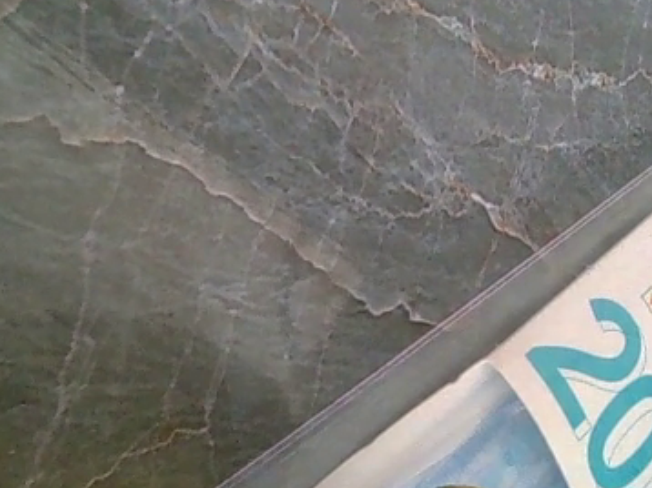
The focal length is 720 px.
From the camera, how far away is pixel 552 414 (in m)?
0.124

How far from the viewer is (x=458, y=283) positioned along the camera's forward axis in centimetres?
11.4

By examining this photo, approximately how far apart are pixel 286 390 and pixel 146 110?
0.135 ft

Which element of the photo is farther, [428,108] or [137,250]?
[428,108]

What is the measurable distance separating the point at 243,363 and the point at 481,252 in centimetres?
4.6

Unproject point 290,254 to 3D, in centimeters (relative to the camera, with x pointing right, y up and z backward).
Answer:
(-0.5, -0.1, -9.5)

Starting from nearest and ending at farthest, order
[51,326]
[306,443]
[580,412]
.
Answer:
[51,326]
[306,443]
[580,412]

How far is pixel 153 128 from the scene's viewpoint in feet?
0.271

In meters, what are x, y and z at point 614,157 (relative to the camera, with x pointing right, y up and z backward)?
(0.055, 0.016, -0.135)

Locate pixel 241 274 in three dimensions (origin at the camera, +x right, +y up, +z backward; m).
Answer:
(-0.011, -0.004, -0.091)

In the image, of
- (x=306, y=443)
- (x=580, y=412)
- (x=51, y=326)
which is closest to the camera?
(x=51, y=326)

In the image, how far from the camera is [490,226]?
0.386 ft

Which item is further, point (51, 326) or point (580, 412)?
point (580, 412)

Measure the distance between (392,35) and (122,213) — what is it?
46 mm

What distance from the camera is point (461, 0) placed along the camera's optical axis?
108mm

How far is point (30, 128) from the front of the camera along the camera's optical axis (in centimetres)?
7.5

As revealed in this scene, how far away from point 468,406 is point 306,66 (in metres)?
0.061

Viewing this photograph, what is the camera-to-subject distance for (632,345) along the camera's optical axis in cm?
13.4

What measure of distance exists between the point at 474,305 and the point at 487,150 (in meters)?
0.025

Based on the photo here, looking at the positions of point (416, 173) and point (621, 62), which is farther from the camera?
point (621, 62)

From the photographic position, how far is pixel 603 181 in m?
0.134

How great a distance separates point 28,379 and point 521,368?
0.080 meters

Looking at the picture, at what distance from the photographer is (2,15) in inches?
2.85
